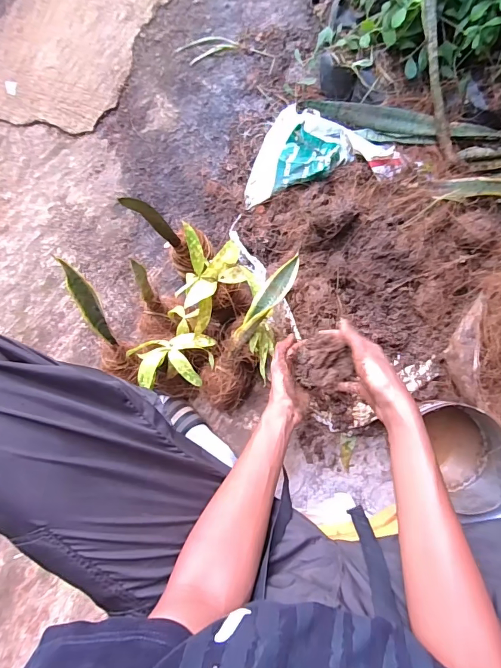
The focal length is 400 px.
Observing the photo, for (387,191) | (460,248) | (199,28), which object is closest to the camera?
(460,248)

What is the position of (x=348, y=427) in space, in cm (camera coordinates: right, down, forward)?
(17.8, 17.1, 72.3)

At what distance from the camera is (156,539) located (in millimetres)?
407

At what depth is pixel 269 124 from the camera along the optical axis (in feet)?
2.634

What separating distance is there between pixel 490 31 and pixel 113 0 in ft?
2.536

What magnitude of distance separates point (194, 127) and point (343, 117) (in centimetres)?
31.0

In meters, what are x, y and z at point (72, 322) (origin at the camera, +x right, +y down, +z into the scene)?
(-0.377, -0.025, 0.836)

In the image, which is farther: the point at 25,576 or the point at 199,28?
the point at 199,28

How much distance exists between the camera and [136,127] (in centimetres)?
86.0

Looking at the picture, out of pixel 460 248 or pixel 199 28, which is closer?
pixel 460 248

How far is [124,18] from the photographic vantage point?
2.863 feet

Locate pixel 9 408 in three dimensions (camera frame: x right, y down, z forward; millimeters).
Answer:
(-200, 62, 327)

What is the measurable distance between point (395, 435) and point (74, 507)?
1.112 ft

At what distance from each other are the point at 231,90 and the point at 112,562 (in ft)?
2.862

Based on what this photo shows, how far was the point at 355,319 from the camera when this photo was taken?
0.723 meters

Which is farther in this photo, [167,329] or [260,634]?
[167,329]

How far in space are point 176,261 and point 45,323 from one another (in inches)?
12.87

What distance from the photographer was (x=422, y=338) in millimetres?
696

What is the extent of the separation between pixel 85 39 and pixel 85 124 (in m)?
0.192

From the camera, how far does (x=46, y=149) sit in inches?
34.77

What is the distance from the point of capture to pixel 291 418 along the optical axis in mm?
560

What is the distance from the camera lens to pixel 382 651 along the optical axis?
330 mm

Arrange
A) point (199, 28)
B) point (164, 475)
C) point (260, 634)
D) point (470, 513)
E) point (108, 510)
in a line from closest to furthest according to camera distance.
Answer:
point (260, 634), point (108, 510), point (164, 475), point (470, 513), point (199, 28)
